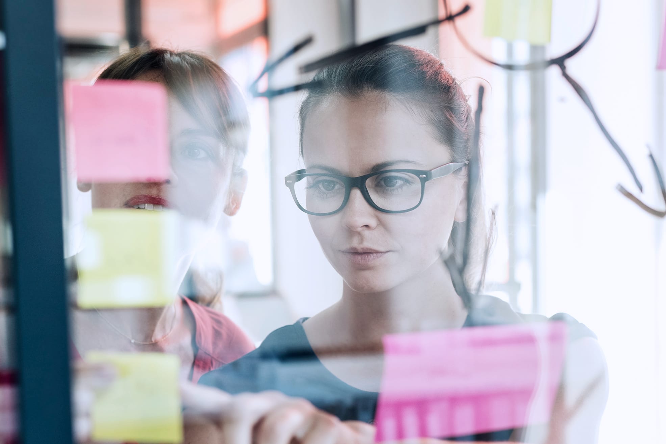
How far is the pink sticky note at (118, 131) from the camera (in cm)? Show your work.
Endpoints: (68, 131), (168, 131)
Real span ≈ 9.9 cm
Span in pixels = 168 − 68 = 100 px
Focal length ≈ 650 px
Depth = focal length × real span / span in pixels = 650 × 9.9 / 100 = 64.3 cm
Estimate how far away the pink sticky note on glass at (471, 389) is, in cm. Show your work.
Endpoints: (380, 390), (561, 375)
Real span ≈ 23.5 cm
Span in pixels = √((561 − 380)² + (390 − 375)²) = 182 px
Depth = focal length × real span / span in pixels = 650 × 23.5 / 182 = 83.9 cm
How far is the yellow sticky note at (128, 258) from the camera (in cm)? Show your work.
Endpoints: (76, 257), (179, 257)
Real span ≈ 10.3 cm
Span in pixels = 179 − 76 = 103 px
Depth = focal length × real span / span in pixels = 650 × 10.3 / 103 = 65.0 cm
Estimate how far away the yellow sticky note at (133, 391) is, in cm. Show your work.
Endpoints: (90, 406), (181, 406)
Real span ≈ 9.2 cm
Span in pixels = 181 − 90 = 91 px
Depth = focal length × real span / span in pixels = 650 × 9.2 / 91 = 65.7 cm
